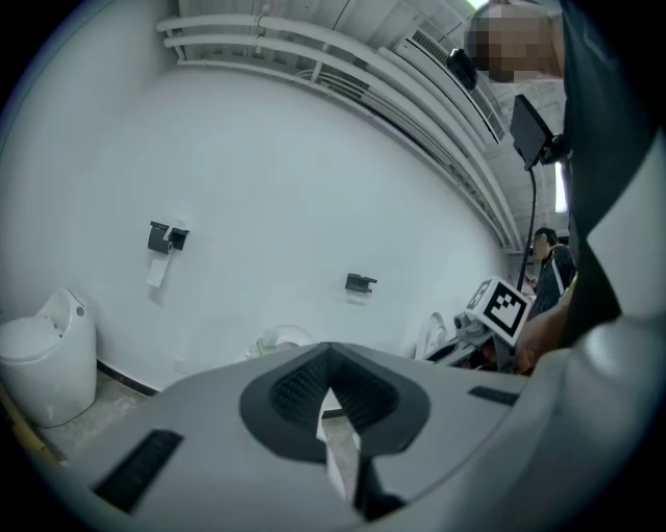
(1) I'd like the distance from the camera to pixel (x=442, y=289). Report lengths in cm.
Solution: 145.3 cm.
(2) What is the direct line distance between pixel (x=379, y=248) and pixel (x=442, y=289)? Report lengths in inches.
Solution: 37.3 in.
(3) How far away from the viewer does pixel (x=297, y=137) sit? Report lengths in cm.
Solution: 89.8 cm.
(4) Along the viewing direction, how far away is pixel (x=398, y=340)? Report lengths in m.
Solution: 1.180 m.
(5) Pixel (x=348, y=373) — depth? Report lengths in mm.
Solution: 84 mm.
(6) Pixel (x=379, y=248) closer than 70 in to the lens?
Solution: Yes.
